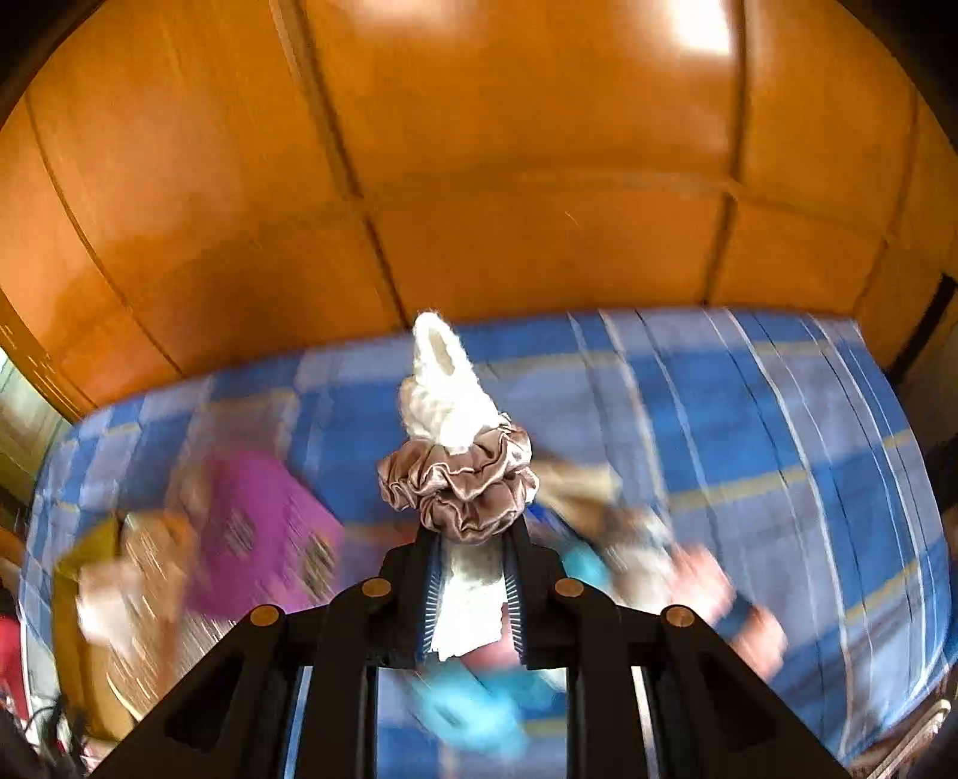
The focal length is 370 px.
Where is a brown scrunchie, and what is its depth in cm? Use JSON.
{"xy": [467, 496], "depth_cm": 9.9}
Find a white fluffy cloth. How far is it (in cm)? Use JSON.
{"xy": [443, 404], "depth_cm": 10.5}
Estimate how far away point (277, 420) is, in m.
0.374
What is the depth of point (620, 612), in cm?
7.0
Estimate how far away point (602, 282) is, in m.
0.388
